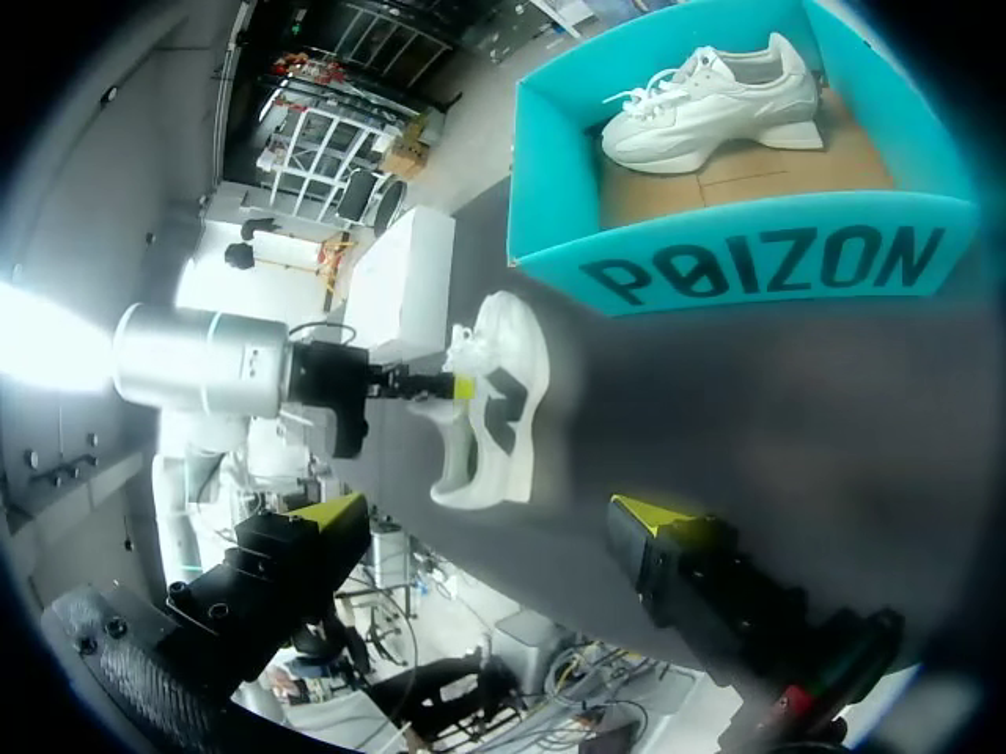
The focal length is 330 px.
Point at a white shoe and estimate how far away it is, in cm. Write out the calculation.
Position in the image: (505, 352)
Edge pixels: (470, 508), (504, 292)
Size in the image = sqrt((504 - 470)^2 + (508 - 292)^2) = 219 px
Actual size ≈ 27.8 cm
Depth = focal length * actual size / size in the image = 330 * 27.8 / 219 = 41.9 cm
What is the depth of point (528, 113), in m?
0.286
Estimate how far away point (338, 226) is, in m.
4.282
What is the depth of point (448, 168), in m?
2.401
